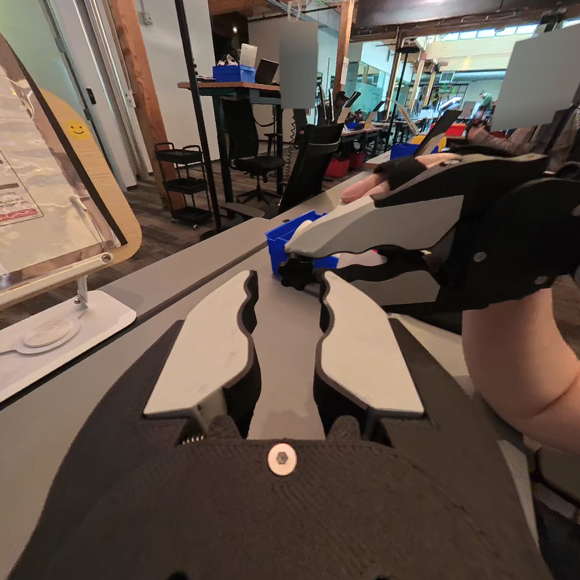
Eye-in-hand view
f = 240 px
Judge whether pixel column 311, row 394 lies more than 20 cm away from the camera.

yes

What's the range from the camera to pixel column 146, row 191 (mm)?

3647 mm

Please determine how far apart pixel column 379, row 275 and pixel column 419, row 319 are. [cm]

38.4 cm

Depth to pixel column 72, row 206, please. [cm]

34.0 cm

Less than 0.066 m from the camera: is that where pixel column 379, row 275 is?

no

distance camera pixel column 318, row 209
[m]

1.080 m

